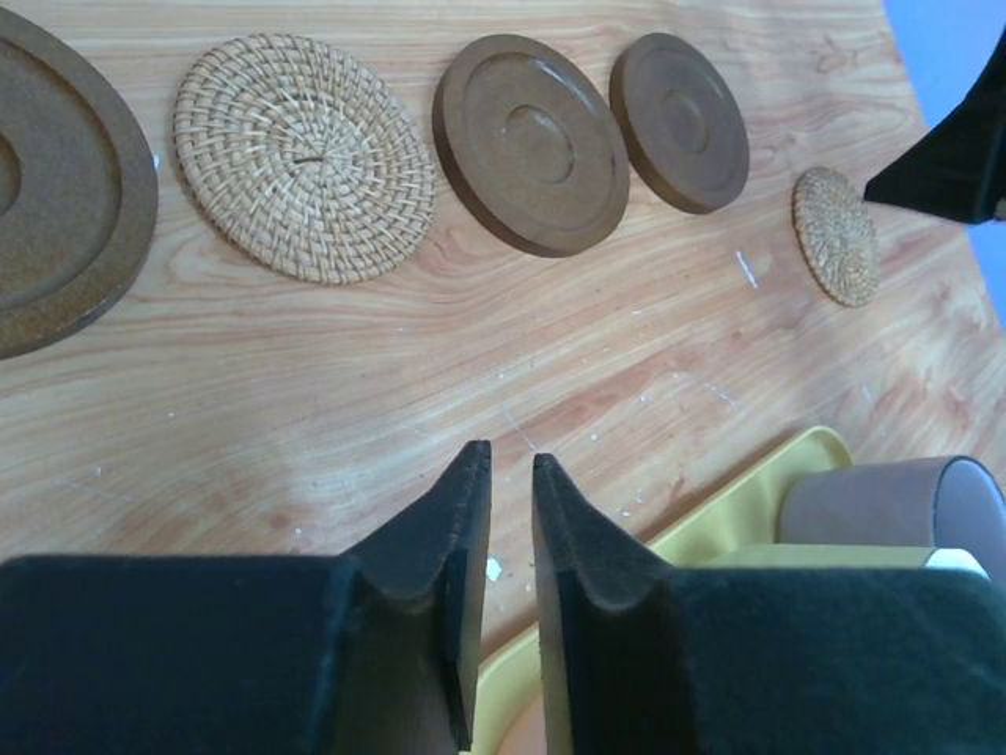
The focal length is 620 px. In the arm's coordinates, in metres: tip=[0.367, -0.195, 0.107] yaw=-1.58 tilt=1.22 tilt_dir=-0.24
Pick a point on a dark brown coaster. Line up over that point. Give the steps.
Dark brown coaster: pixel (676, 109)
Going straight down, the gripper lands at: (375, 490)
Gap right in the image ≈ 0.160 m
Gap up in the image ≈ 0.235 m
Image right, in the arm's axes = (cos(yaw), sin(yaw)) = (cos(-1.58), sin(-1.58)) = (-0.009, -1.000)
Image up, in the arm's axes = (-sin(yaw), cos(yaw)) = (1.000, -0.009)
Move = gap right × image right + gap up × image up = 0.160 × (-0.009, -1.000) + 0.235 × (1.000, -0.009) = (0.234, -0.162) m
Goal = tip + move = (0.367, -0.195) + (0.234, -0.162) = (0.601, -0.357) m
Distance to move = √(0.234² + (-0.162)²) = 0.285 m
Already lined up (within 0.02 m)? 0.285 ≥ 0.02, so no
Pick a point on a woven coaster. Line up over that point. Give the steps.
Woven coaster: pixel (305, 158)
Going straight down, the gripper lands at: (375, 490)
Gap right in the image ≈ -0.042 m
Gap up in the image ≈ 0.121 m
Image right, in the arm's axes = (cos(yaw), sin(yaw)) = (cos(-1.58), sin(-1.58)) = (-0.009, -1.000)
Image up, in the arm's axes = (-sin(yaw), cos(yaw)) = (1.000, -0.009)
Move = gap right × image right + gap up × image up = -0.042 × (-0.009, -1.000) + 0.121 × (1.000, -0.009) = (0.121, 0.041) m
Goal = tip + move = (0.367, -0.195) + (0.121, 0.041) = (0.488, -0.154) m
Distance to move = √(0.121² + 0.041²) = 0.128 m
Already lined up (within 0.02 m)? 0.128 ≥ 0.02, so no
